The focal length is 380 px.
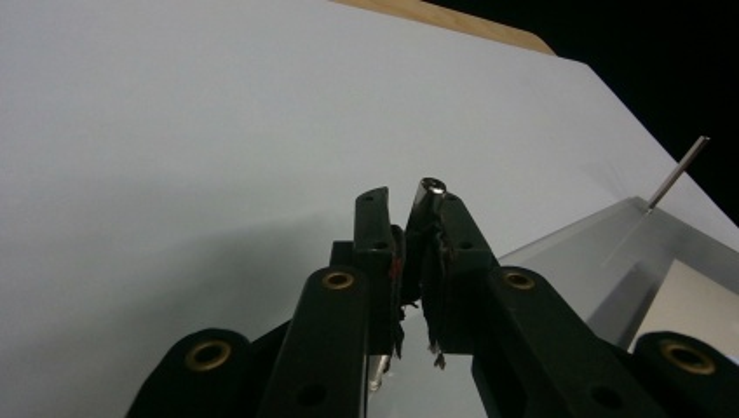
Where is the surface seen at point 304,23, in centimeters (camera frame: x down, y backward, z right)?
(-10.9, -22.0, -3.8)

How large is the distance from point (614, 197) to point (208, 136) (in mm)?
305

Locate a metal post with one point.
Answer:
[431, 185]

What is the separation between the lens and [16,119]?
0.362 ft

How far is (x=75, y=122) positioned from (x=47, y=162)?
1.8 cm

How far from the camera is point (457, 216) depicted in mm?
91

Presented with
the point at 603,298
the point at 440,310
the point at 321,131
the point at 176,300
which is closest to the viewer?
the point at 440,310

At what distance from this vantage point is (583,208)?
26.3 cm

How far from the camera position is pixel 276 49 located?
193mm

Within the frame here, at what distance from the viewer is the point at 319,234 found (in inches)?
5.56

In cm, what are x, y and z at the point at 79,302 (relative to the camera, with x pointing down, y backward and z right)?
(2.3, -9.3, -7.2)

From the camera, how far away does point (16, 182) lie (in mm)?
101

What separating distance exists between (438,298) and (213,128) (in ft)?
0.359

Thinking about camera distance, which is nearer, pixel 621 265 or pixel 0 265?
pixel 0 265

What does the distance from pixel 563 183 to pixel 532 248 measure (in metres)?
0.092

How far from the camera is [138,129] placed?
128 millimetres

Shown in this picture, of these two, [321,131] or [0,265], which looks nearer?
[0,265]

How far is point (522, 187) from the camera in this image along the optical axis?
9.35 inches
